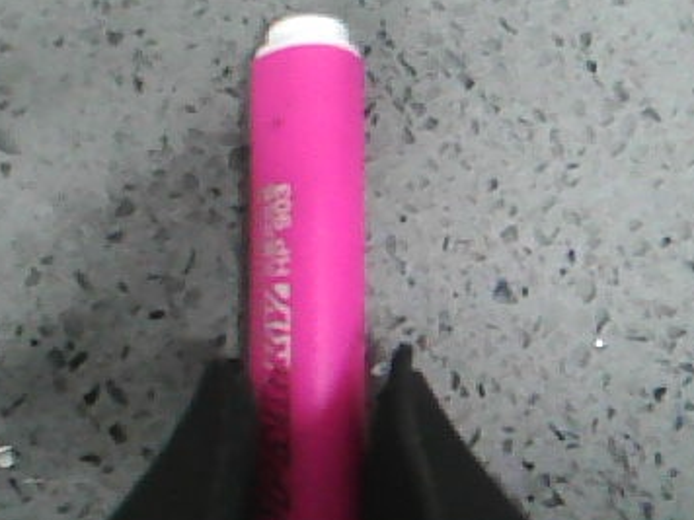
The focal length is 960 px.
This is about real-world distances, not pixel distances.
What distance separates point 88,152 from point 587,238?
0.234ft

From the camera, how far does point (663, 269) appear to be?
141mm

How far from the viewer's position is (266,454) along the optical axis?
10.9 cm

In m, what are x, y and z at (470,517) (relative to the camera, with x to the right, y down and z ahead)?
(0.010, 0.022, 0.084)

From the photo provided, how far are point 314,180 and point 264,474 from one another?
0.111ft

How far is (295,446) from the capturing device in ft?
0.357

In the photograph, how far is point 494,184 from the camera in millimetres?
138

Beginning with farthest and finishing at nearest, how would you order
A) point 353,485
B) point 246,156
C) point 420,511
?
1. point 246,156
2. point 353,485
3. point 420,511

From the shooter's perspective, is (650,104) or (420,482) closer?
(420,482)

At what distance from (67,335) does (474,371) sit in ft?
0.180

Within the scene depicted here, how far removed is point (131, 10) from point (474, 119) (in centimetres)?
5.2

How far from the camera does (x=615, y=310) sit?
13.9 centimetres

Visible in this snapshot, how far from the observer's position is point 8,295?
12.5 cm

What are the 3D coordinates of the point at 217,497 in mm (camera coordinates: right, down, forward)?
(-11, 20, 85)

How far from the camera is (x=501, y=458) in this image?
13.4 centimetres

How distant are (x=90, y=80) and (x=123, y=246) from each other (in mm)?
24

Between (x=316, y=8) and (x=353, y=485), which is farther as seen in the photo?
(x=316, y=8)

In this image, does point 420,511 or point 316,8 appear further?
point 316,8

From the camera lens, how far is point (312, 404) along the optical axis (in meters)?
0.109

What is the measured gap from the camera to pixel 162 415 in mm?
127

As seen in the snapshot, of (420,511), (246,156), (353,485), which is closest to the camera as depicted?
(420,511)

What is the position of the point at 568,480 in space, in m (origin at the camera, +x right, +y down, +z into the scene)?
(0.030, 0.029, 0.135)

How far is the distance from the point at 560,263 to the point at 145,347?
0.059m
